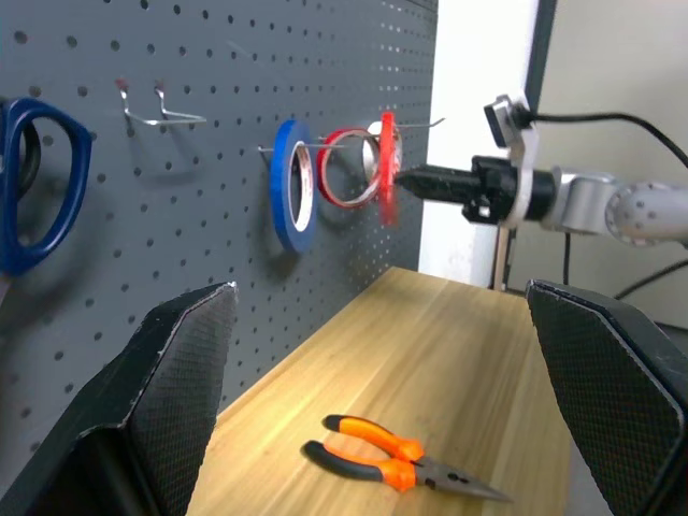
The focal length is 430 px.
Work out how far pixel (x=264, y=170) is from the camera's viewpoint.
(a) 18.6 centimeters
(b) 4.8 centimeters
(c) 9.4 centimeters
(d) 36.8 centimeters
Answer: d
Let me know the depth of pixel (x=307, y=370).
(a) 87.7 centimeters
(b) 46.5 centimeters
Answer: b
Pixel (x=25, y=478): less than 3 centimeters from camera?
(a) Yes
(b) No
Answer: b
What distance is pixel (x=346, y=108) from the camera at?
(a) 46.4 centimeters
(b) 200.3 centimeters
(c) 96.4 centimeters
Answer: a
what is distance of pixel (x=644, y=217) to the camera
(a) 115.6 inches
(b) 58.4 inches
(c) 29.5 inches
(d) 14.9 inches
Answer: d
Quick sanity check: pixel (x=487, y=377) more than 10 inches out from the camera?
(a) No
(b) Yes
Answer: b
